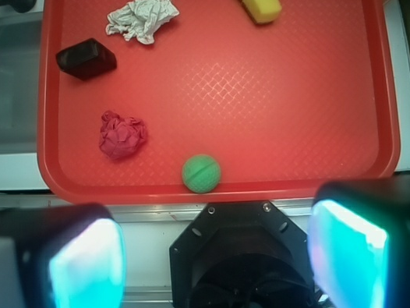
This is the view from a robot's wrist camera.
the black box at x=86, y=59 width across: 5.3 cm
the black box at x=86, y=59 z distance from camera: 25.6 cm
